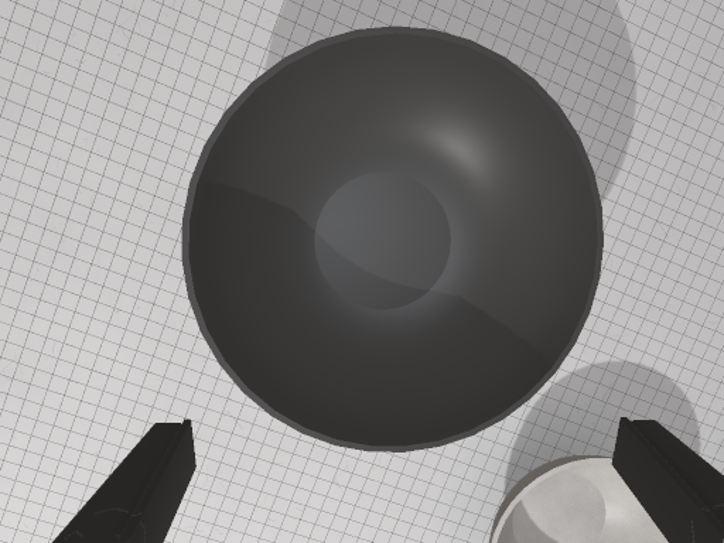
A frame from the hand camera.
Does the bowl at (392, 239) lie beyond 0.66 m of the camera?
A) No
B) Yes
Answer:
A
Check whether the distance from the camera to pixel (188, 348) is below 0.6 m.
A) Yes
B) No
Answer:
A
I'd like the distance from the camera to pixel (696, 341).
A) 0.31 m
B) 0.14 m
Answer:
A
